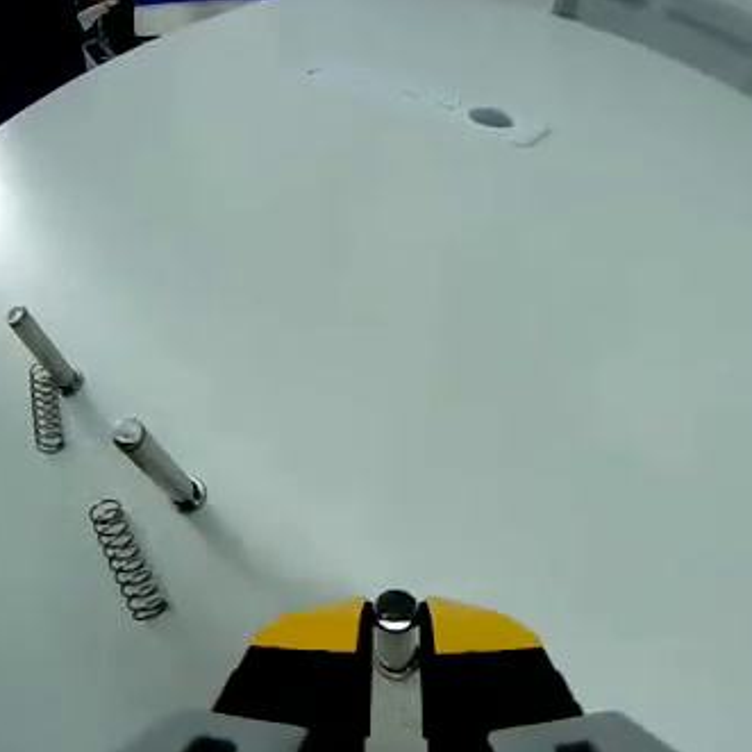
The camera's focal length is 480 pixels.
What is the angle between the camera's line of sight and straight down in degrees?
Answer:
34
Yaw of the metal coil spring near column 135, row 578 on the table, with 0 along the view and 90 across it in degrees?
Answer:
34
